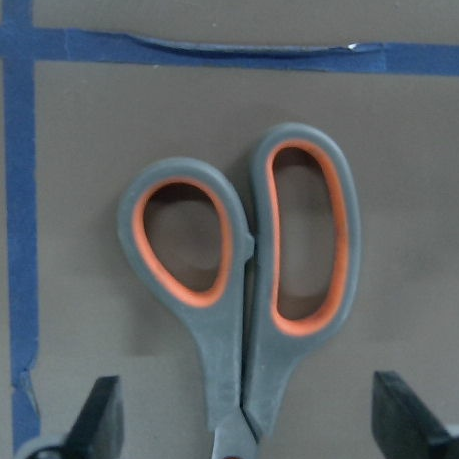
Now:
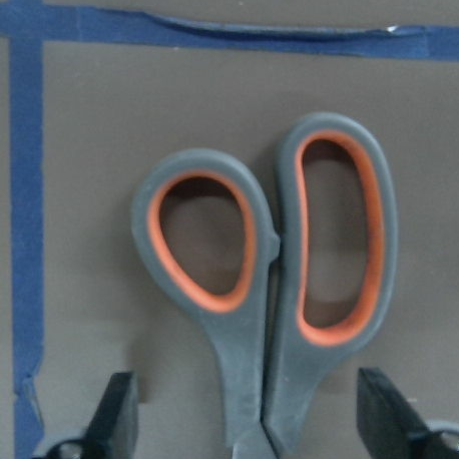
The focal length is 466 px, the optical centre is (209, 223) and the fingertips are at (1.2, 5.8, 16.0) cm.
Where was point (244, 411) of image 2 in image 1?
[224, 398]
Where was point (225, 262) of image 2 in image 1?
[205, 260]
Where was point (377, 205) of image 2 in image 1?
[341, 208]
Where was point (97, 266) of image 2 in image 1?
[87, 266]
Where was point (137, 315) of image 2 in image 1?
[125, 310]
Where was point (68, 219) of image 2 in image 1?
[60, 224]
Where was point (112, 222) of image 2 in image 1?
[101, 226]
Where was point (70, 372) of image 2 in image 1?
[64, 365]
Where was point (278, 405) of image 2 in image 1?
[255, 391]
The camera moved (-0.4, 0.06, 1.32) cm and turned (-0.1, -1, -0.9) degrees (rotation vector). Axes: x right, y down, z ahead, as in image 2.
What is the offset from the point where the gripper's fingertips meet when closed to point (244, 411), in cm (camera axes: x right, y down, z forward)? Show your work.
Match in image 1: (224, 398)
Lens distortion: small
With the camera's turn undone = (224, 398) rotated by (0.1, 1, 0.9) degrees = (229, 397)
Disparity in x = 229 - 244 = -15 px
Pixels from centre = 229 - 209 = 20 px
Depth = (focal length × move right - pixels from centre × move ahead) / disparity = (466 × (-0.4) - 20 × 1.32) / (-15) = (-186.4 - 26.4) / (-15) = -212.8 / (-15) = 14.2 cm
Right of the camera = (x - centre x) × depth / focal length = (244 - 209) × 14.2 / 466 = 1.1 cm
Down from the camera = (y - centre y) × depth / focal length = (411 - 223) × 14.2 / 466 = 5.7 cm
From the fingertips = (right, down, depth) - fingertips = (1.1, 5.7, 14.2) - (1.2, 5.8, 16.0) = (-0.1, -0.1, -1.8) cm
Would the fingertips close on that exact spot? yes
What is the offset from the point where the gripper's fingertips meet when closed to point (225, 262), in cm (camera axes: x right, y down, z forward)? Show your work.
Match in image 1: (205, 260)
Lens distortion: small, but the parallax is too slight for a reliable depth
Depth ≈ 14.5 cm
Right of the camera = (x - centre x) × depth / focal length = (225 - 209) × 14.5 / 466 = 0.5 cm
Down from the camera = (y - centre y) × depth / focal length = (262 - 223) × 14.5 / 466 = 1.2 cm
From the fingertips = (right, down, depth) - fingertips = (0.5, 1.2, 14.5) - (1.2, 5.8, 16.0) = (-0.7, -4.6, -1.5) cm
Would the fingertips close on that exact spot? no
